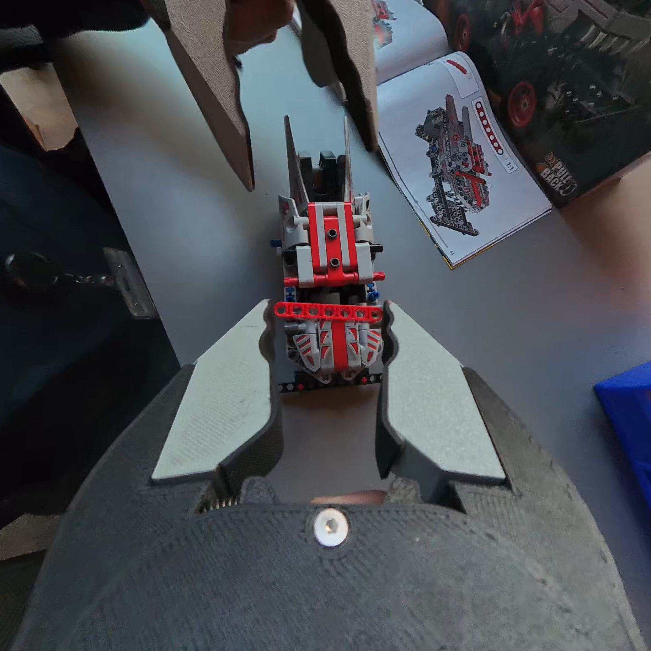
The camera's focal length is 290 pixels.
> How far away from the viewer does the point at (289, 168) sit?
about 184 mm
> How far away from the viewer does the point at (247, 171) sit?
about 148 mm
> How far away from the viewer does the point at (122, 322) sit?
about 267 mm
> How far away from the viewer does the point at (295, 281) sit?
about 155 mm
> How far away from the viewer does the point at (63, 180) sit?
about 269 mm
